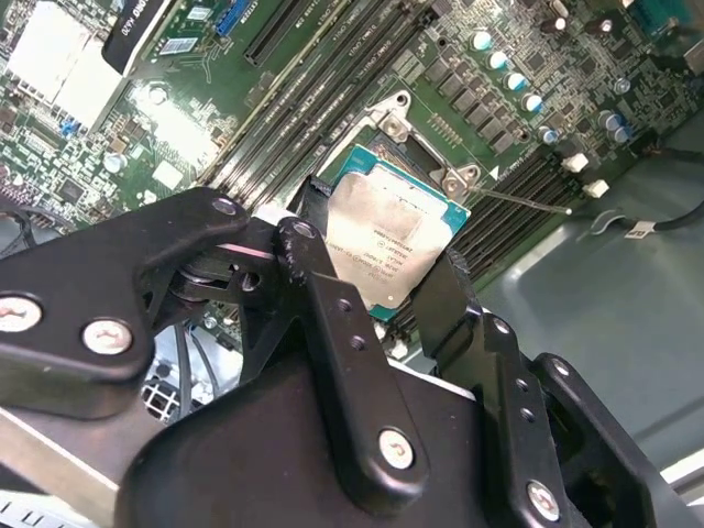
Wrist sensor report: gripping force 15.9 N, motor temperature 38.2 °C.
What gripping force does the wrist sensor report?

The reported gripping force is 15.9 N.

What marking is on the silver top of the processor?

It has several lines of small printed text.

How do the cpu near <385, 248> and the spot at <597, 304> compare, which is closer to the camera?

cpu near <385, 248>

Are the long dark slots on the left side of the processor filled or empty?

The long dark slots look empty.

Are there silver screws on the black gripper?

Yes, there are.

